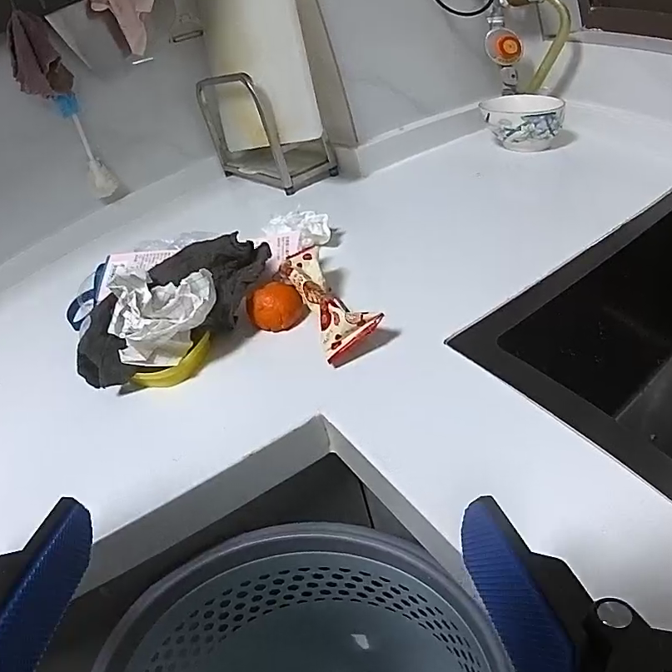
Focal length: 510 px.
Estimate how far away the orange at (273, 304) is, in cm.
38.7
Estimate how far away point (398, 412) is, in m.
0.292
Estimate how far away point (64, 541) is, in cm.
9.8
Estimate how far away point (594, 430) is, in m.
0.235
